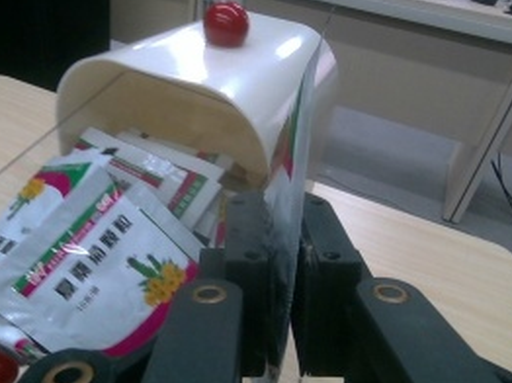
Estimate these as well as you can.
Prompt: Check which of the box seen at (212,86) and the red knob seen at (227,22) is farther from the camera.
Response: the red knob

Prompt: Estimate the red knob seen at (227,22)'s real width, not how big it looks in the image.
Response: 1.0 in

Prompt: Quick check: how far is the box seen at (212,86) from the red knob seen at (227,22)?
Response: 2.8 in

